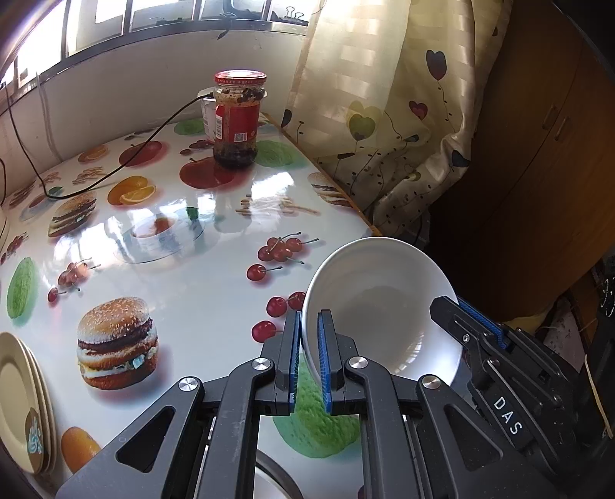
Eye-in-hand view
> Can the camera see the white bowl right now?
Yes
> Where in the image can you see the red-lidded jar?
column 236, row 119
